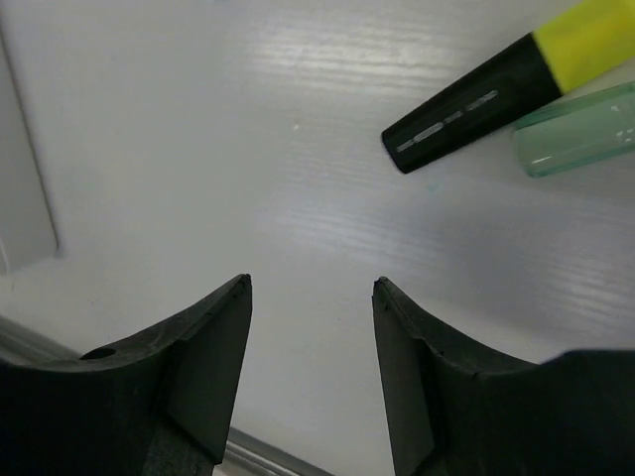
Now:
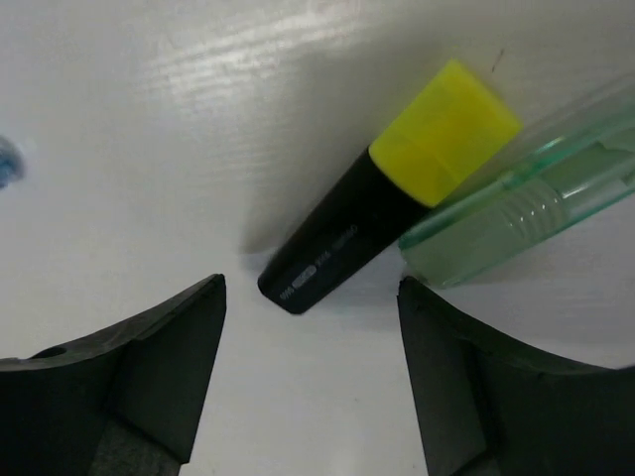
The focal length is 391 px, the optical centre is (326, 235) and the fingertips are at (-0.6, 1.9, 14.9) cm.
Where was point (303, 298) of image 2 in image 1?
[414, 155]
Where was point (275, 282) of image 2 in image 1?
[396, 134]
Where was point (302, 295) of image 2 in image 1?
[416, 150]
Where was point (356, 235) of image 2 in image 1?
[493, 100]
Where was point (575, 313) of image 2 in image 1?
out of view
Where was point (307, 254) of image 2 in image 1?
[441, 111]
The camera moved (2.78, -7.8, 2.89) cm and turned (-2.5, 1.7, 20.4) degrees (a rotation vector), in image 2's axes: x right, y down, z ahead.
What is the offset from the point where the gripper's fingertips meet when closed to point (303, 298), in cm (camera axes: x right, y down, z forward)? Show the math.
In image 1: (414, 155)
Lens distortion: small
Without the rotation = (414, 155) rotated by (2.5, -1.7, -20.4) degrees = (367, 114)
Disparity in y = 114 - 298 = -184 px
Pixels from centre = 114 - 235 = -121 px
Depth = (focal length · move down - pixels from centre · move ahead) / disparity = (391 · (-7.8) - (-121) · 2.89) / (-184) = (-3049.8 - (-349.69)) / (-184) = -2700.11 / (-184) = 14.7 cm
Right of the camera = (x - centre x) · depth / focal length = (303 - 326) · 14.7 / 391 = -0.9 cm
Down from the camera = (y - centre y) · depth / focal length = (298 - 235) · 14.7 / 391 = 2.4 cm
Offset = (right, down, depth) - fingertips = (-0.9, 2.4, 14.7) - (-0.6, 1.9, 14.9) = (-0.3, 0.5, -0.2) cm
Between the fingers? yes
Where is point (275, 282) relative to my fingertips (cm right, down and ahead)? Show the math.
In image 1: (396, 134)
Lens distortion: small
Without the rotation = (396, 134) rotated by (2.5, -1.7, -20.4) degrees = (342, 100)
Disparity in y = 100 - 282 = -182 px
Pixels from centre = 100 - 235 = -135 px
Depth = (focal length · move down - pixels from centre · move ahead) / disparity = (391 · (-7.8) - (-135) · 2.89) / (-182) = (-3049.8 - (-390.15)) / (-182) = -2659.65 / (-182) = 14.6 cm
Right of the camera = (x - centre x) · depth / focal length = (275 - 326) · 14.6 / 391 = -1.9 cm
Down from the camera = (y - centre y) · depth / focal length = (282 - 235) · 14.6 / 391 = 1.8 cm
Offset = (right, down, depth) - fingertips = (-1.9, 1.8, 14.6) - (-0.6, 1.9, 14.9) = (-1.3, -0.1, -0.3) cm
Between the fingers? yes
